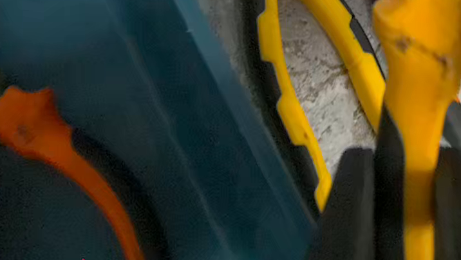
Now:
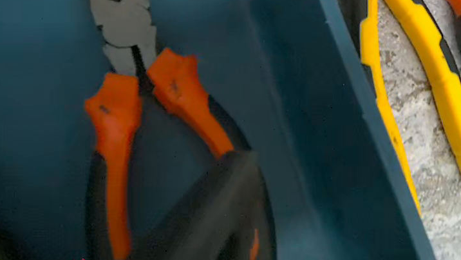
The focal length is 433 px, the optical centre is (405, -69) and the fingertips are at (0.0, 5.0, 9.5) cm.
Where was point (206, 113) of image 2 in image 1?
[69, 152]
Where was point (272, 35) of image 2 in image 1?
[151, 46]
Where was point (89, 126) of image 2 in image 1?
out of view
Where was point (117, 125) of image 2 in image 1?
out of view
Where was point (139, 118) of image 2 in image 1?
out of view
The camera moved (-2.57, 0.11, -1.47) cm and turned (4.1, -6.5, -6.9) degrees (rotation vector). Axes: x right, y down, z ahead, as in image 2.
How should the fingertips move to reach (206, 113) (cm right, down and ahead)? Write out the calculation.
Match in image 1: (69, 152)
Lens distortion: small
Corrected for the turn = (69, 152) rotated by (-4.1, 6.5, 6.9) degrees = (108, 135)
Parallax in x = 108 − 206 = -98 px
Pixels from centre = 108 − 405 = -297 px
Depth = (focal length × move right − pixels from centre × move ahead) ÷ parallax = (433 × (-2.57) − (-297) × (-1.47)) ÷ (-98) = (-1112.81 − 436.59) ÷ (-98) = -1549.4 ÷ (-98) = 15.8 cm
Right of the camera ≈ -7.3 cm
Down from the camera ≈ 6.2 cm
From the fingertips = (right, down, depth) − fingertips = (-7.3, 6.2, 15.8) − (0.0, 5.0, 9.5) = (-7.3, 1.2, 6.3) cm
Between the fingers? no
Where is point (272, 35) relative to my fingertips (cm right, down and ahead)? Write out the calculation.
Match in image 1: (151, 46)
Lens distortion: small
Corrected for the turn = (151, 46) rotated by (-4.1, 6.5, 6.9) degrees = (196, 44)
Parallax in x = 196 − 272 = -76 px
Pixels from centre = 196 − 405 = -209 px
Depth = (focal length × move right − pixels from centre × move ahead) ÷ parallax = (433 × (-2.57) − (-209) × (-1.47)) ÷ (-76) = (-1112.81 − 307.23) ÷ (-76) = -1420.04 ÷ (-76) = 18.7 cm
Right of the camera ≈ -5.8 cm
Down from the camera ≈ 4.2 cm
From the fingertips = (right, down, depth) − fingertips = (-5.8, 4.2, 18.7) − (0.0, 5.0, 9.5) = (-5.8, -0.8, 9.2) cm
Between the fingers? no
